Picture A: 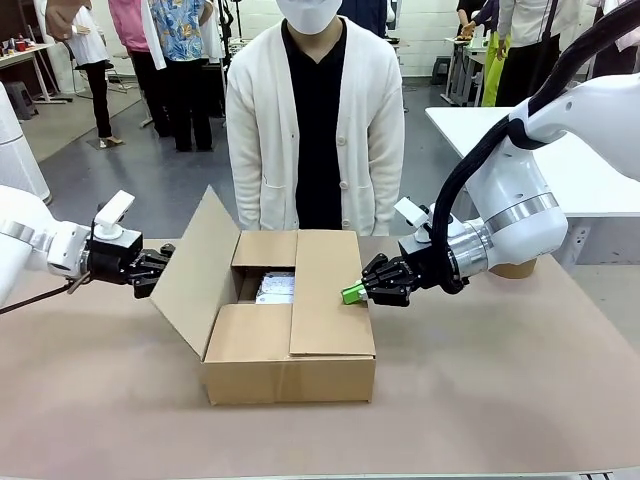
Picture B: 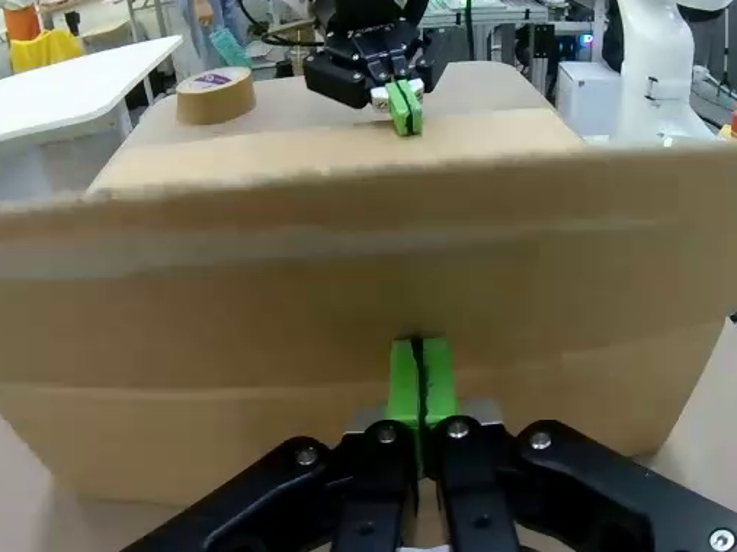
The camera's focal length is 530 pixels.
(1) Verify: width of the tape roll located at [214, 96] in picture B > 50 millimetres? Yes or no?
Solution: Yes
